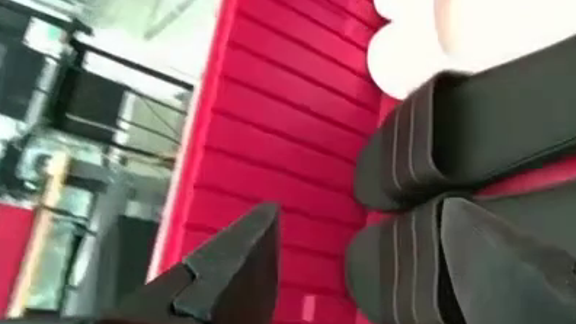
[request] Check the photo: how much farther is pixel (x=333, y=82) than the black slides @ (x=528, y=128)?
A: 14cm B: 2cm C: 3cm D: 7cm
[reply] A
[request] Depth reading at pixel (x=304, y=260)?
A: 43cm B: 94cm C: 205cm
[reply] A
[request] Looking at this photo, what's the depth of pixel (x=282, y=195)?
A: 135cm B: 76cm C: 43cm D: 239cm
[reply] C
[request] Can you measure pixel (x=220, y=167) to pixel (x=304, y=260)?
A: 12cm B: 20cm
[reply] A
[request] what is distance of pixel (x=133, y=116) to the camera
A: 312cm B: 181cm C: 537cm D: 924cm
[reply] A
